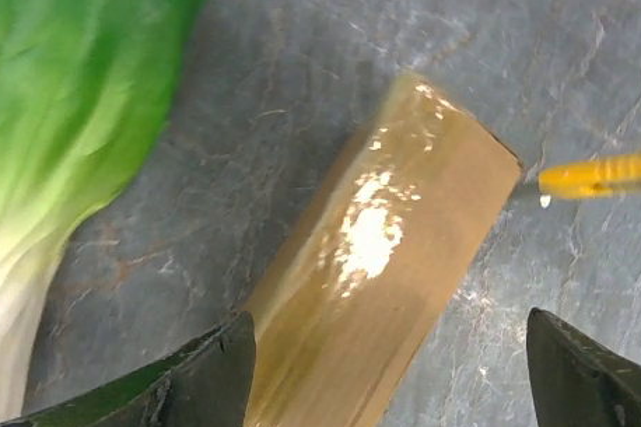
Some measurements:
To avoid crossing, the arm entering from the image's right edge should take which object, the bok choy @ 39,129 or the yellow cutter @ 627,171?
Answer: the yellow cutter
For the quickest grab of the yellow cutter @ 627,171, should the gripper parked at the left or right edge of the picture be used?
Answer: right
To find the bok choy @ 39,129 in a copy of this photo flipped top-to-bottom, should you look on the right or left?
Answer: left
